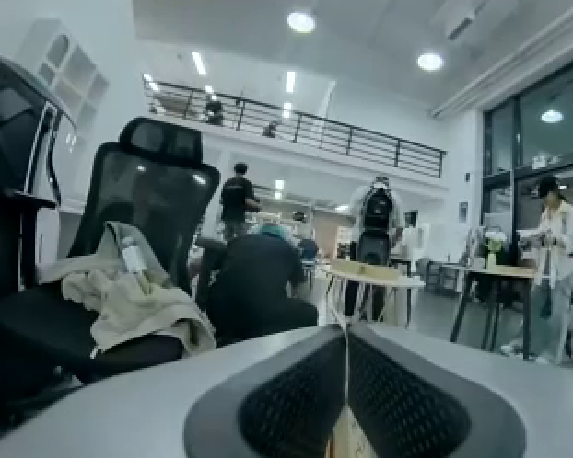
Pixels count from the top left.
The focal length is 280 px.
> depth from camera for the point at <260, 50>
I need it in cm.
About 592 cm.
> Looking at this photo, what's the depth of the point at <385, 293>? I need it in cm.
About 282 cm.
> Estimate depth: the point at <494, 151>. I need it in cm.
About 471 cm.
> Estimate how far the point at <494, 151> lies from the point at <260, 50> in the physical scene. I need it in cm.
About 596 cm.
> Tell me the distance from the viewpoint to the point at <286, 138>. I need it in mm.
About 6250 mm.
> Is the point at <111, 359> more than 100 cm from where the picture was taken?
No.
